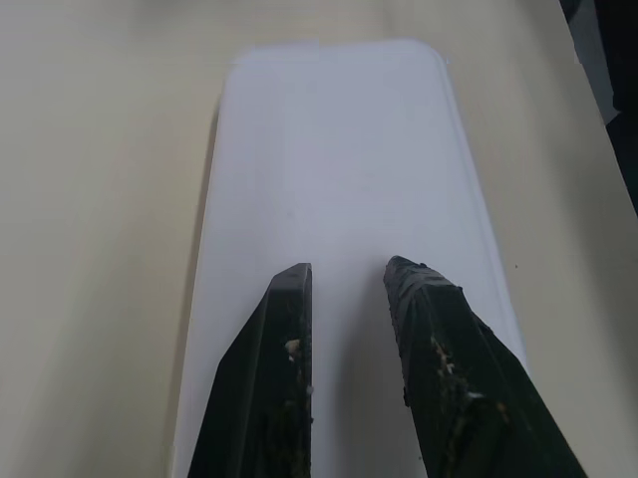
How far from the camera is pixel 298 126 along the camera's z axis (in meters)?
0.130

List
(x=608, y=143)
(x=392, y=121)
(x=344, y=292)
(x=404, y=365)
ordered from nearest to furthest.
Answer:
(x=404, y=365) → (x=344, y=292) → (x=392, y=121) → (x=608, y=143)

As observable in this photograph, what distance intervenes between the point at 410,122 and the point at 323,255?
56mm

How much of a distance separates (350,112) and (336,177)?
0.089ft

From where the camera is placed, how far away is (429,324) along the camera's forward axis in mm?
69

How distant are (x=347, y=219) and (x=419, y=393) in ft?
0.178

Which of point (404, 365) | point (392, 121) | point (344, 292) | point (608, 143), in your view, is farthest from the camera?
point (608, 143)

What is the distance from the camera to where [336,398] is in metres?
0.088

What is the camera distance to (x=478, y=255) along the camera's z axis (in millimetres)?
107

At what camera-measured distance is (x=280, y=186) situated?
0.393 feet

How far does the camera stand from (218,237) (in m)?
0.115

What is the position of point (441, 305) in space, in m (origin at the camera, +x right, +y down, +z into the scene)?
(0.022, 0.012, 0.072)

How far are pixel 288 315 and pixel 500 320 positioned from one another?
58 millimetres

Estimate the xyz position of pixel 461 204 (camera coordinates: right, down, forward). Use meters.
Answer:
(0.041, -0.011, 0.115)

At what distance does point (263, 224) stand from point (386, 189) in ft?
0.124

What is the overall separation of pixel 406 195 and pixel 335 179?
0.071 ft

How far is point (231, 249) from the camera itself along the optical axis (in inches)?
4.42

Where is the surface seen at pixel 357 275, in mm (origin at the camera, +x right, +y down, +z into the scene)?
(10, 9, 105)

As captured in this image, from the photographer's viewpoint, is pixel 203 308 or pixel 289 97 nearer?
pixel 203 308

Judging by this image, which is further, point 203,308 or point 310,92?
point 310,92

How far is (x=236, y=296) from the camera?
0.106 m

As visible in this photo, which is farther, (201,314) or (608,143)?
(608,143)

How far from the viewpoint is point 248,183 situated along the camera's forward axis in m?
0.122
